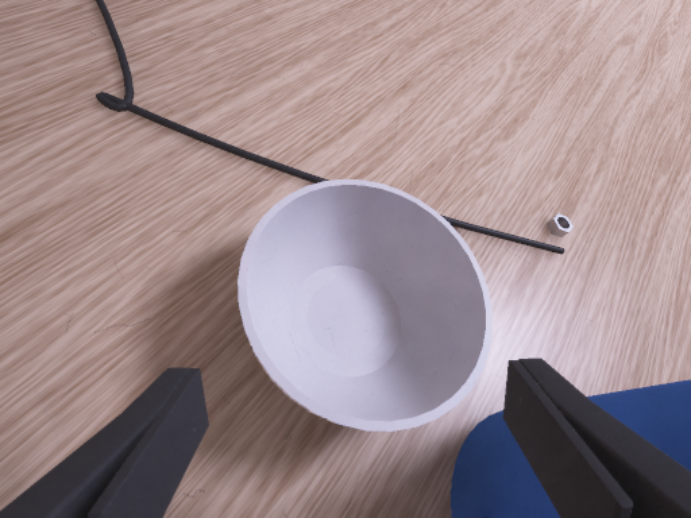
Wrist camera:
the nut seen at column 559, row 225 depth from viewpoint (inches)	9.6
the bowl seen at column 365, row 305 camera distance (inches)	7.3
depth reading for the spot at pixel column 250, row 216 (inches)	7.6
